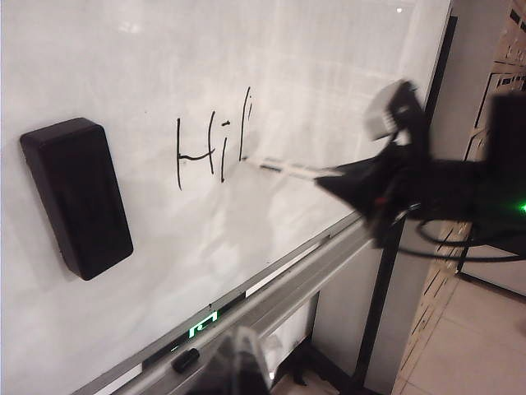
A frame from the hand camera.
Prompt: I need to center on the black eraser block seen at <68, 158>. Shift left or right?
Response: left

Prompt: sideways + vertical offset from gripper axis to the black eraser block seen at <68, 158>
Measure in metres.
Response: 0.133 metres left, 0.023 metres down

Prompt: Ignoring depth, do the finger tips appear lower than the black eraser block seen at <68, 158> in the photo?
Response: yes

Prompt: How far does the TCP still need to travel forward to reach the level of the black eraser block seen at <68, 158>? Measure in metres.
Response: 0.177 metres

